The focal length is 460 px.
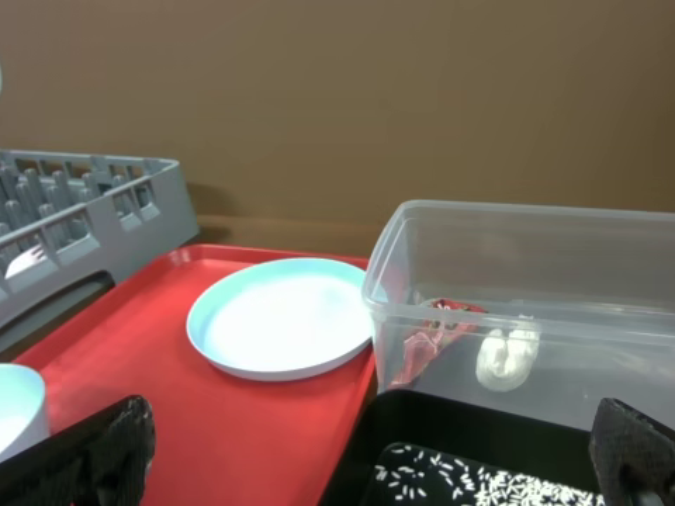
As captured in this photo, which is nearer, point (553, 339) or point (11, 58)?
point (553, 339)

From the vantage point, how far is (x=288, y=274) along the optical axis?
1.661ft

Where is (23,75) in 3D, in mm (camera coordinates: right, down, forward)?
(-467, -266, 711)

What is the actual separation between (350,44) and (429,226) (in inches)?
10.59

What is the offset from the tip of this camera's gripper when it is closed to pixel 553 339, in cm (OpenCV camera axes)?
(11.7, 1.5, 15.9)

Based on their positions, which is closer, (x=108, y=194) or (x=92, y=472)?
(x=92, y=472)

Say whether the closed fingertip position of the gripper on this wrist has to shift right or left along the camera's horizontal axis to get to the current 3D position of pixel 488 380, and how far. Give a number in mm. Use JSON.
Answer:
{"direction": "right", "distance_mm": 88}

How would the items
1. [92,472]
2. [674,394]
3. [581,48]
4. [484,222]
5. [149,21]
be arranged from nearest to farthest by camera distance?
1. [92,472]
2. [674,394]
3. [484,222]
4. [581,48]
5. [149,21]

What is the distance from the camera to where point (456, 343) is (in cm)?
27.4

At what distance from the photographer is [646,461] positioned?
0.073m

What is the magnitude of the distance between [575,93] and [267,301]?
1.352 ft

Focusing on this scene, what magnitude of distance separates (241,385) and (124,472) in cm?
29.5

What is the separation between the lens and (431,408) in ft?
0.960

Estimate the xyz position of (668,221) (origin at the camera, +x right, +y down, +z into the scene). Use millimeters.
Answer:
(282, -27, 365)

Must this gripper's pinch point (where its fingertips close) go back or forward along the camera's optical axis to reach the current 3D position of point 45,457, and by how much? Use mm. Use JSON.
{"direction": "back", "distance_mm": 25}

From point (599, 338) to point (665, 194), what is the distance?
381 mm

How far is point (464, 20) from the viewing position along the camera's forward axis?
49.8 cm

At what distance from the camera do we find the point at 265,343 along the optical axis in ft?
1.362

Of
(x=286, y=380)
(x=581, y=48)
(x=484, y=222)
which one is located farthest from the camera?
(x=581, y=48)

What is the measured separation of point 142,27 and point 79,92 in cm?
15.6

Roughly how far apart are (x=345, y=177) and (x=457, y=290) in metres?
0.251

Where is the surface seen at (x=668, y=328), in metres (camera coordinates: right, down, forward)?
(0.300, 0.068, 0.388)

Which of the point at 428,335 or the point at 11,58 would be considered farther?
the point at 11,58

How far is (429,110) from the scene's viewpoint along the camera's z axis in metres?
0.554

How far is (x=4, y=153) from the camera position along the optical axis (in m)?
0.730

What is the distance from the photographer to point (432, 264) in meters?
0.444

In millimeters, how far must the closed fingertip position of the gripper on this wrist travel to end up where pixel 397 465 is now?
226
